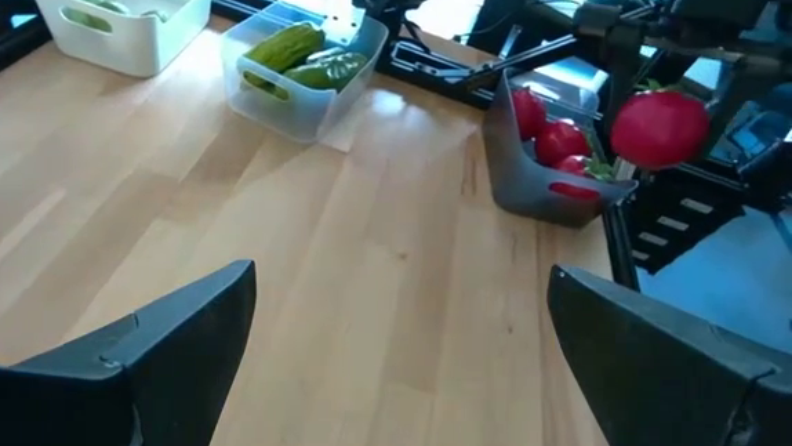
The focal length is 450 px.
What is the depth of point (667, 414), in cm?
6.9
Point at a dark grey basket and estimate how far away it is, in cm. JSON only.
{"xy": [531, 184], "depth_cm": 48.6}
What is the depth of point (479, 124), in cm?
62.8
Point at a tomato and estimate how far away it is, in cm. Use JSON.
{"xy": [657, 126], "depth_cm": 35.3}
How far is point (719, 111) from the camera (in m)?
0.343
